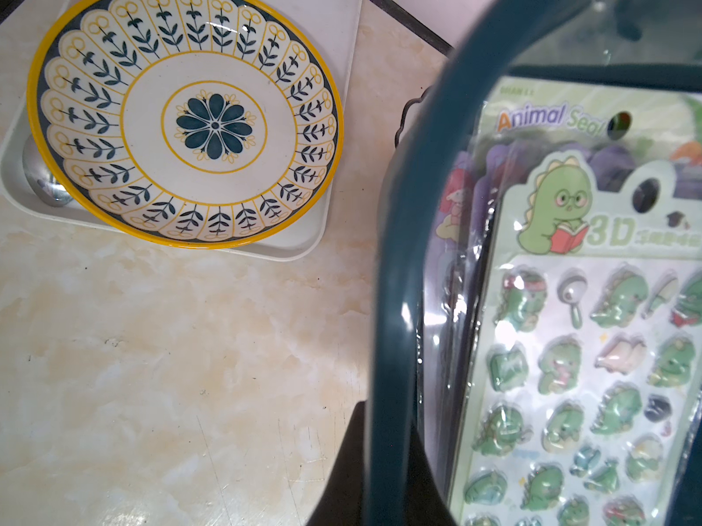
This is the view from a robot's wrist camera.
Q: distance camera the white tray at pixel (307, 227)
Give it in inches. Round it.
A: Close to 10 in.
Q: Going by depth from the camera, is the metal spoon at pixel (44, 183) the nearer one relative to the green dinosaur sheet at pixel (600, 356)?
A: No
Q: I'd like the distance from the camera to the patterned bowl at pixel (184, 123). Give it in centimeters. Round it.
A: The camera is 25 cm from the patterned bowl at pixel (184, 123).
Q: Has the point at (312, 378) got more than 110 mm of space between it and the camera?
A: Yes
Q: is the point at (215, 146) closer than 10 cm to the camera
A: No
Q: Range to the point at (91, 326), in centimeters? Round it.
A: Approximately 22 cm.
